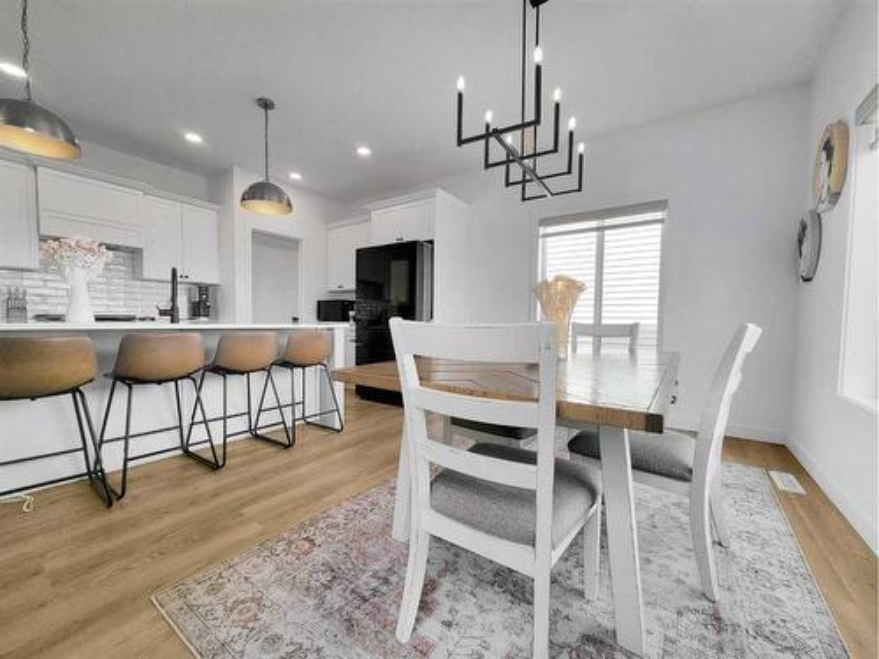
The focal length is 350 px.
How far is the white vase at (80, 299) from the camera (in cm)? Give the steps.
Endpoints: (79, 267), (79, 324)
Physical size ≈ 33.2 cm
Size in pixels = 324 - 267 = 57 px
Distance from the camera = focal length × physical size / size in pixels = 350 × 33.2 / 57 = 203.9 cm
